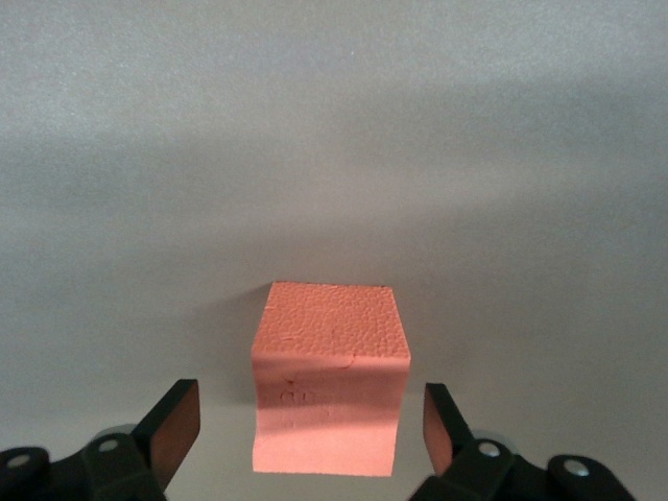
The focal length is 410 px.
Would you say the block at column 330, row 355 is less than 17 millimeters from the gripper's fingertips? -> no
